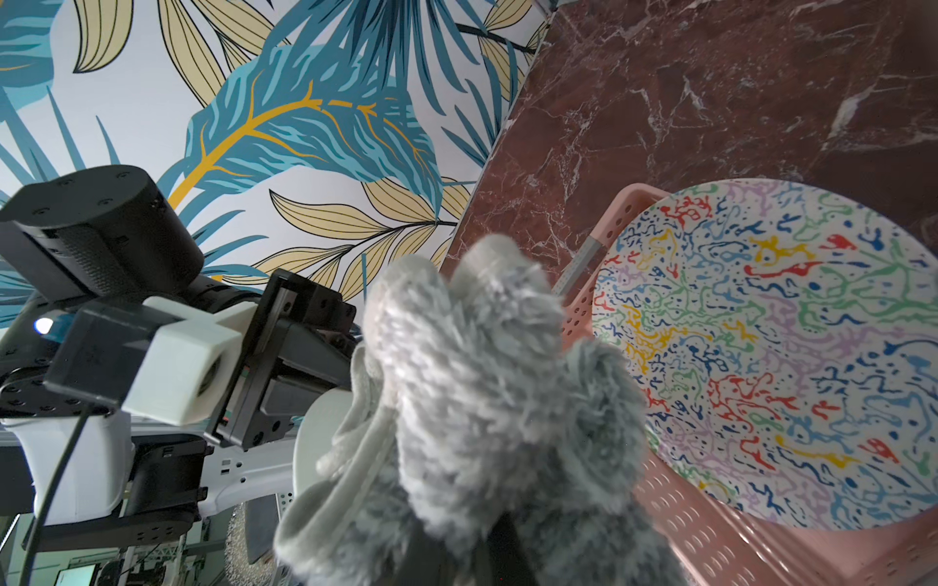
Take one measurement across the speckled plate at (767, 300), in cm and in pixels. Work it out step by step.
Actual size ≈ 24.2 cm
Edge pixels: (765, 179), (765, 518)
Apparent size = 518 − 179 = 339 px
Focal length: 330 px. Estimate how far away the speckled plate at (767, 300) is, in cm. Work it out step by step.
Depth = focal length × actual size / apparent size = 330 × 24.2 / 339 = 23.6 cm
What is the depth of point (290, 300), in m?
0.208
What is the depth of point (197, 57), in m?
0.456
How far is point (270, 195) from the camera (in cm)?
57.0
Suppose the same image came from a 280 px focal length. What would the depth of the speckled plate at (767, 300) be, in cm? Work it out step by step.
Depth = focal length × actual size / apparent size = 280 × 24.2 / 339 = 20.0 cm
